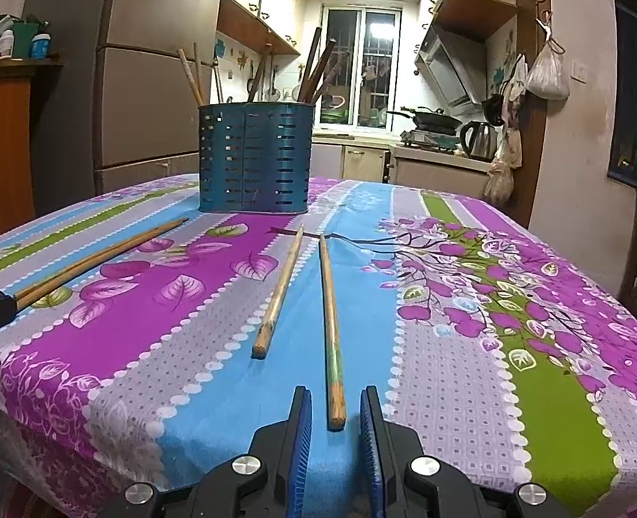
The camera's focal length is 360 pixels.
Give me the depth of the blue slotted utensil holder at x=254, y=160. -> 426 mm
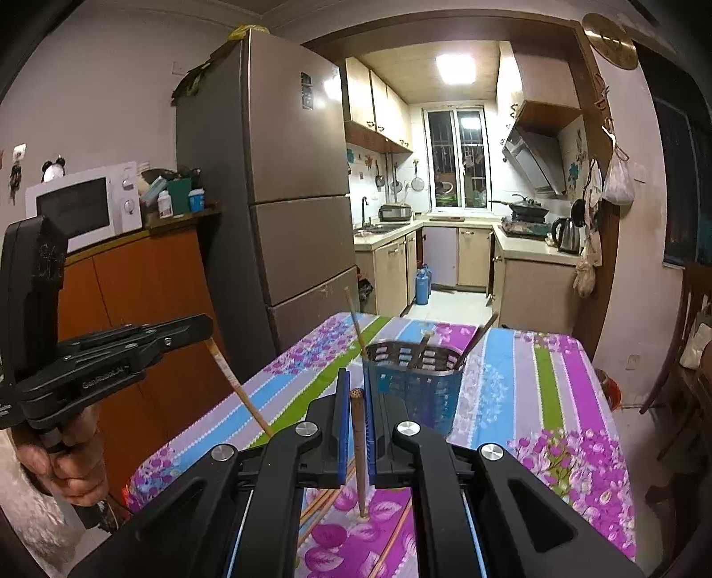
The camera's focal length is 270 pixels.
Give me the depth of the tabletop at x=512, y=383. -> 486 mm
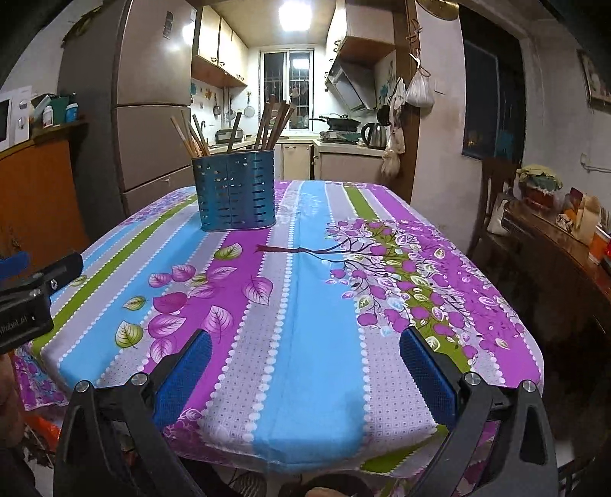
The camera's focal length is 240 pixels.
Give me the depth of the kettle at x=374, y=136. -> 1555 mm
